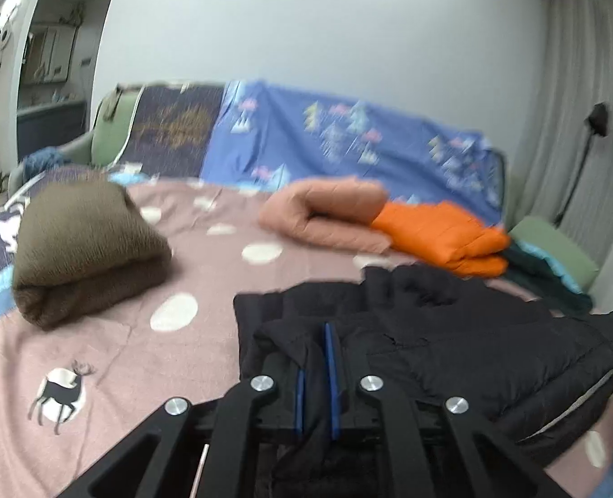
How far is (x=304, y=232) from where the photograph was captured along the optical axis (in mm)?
502

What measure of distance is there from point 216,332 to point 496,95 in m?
1.79

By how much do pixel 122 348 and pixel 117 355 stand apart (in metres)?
0.01

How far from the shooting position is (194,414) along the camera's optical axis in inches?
2.56

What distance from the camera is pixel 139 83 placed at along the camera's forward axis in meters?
1.07

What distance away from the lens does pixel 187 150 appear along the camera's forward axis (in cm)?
106.8

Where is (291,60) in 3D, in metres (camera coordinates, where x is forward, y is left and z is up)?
(1.100, 0.078, 0.901)

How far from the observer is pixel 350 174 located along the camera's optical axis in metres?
1.14

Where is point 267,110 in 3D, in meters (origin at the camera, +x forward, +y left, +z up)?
(1.091, 0.170, 0.600)

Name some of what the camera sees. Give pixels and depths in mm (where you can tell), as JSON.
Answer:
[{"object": "blue patterned sheet", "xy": [335, 139], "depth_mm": 1125}, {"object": "pink dotted bed cover", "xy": [131, 333], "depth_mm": 292}, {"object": "orange jacket", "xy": [443, 234], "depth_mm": 522}, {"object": "black padded jacket", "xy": [456, 338]}]

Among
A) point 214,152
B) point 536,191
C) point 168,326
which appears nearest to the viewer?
point 168,326

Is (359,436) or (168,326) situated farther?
(168,326)

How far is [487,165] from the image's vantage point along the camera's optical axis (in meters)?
1.17

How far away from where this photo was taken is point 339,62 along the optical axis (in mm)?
1111

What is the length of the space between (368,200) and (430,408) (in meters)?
0.49

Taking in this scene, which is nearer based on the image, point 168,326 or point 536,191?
point 168,326

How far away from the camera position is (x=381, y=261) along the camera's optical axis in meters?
0.53

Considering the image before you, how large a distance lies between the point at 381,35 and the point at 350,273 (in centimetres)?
130.1
